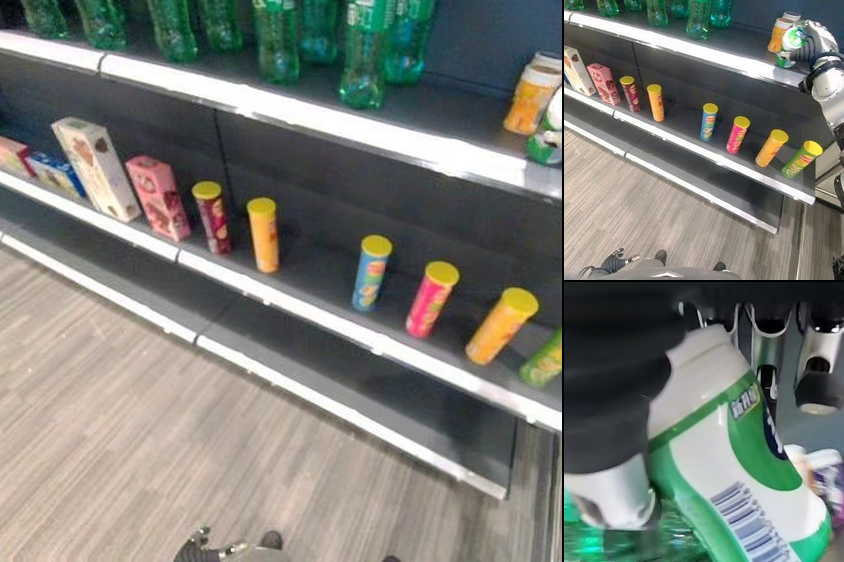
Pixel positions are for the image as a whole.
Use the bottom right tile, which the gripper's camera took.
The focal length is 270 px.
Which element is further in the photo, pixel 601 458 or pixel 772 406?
pixel 772 406

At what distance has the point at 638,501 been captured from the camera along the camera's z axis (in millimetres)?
93

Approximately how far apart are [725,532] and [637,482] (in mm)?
36

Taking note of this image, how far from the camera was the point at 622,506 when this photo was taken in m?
0.090

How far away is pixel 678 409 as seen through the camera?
8.9cm

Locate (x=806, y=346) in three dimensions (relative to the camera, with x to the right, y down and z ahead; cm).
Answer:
(4.7, -3.5, 11.9)

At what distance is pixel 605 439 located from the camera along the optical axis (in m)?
0.072

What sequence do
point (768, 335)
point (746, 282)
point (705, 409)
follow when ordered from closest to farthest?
point (746, 282) < point (705, 409) < point (768, 335)

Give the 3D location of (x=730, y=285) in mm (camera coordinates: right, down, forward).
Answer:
(7, -33, 66)

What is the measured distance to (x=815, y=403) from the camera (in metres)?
0.108

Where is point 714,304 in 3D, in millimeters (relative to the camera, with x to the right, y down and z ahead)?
(3, -31, 73)

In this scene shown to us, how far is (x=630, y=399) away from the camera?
0.219ft

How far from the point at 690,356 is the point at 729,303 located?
0.075 feet

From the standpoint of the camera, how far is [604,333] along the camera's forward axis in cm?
5.6

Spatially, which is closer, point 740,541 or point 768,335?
point 740,541

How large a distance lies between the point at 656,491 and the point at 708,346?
53 millimetres

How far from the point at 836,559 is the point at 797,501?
47 mm

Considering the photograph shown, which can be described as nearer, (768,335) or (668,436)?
(668,436)

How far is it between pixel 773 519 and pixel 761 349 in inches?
3.56

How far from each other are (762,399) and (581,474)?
2.41 inches

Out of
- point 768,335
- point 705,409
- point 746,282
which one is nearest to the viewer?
point 746,282

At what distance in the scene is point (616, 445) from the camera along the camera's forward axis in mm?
75

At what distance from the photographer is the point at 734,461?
0.297ft
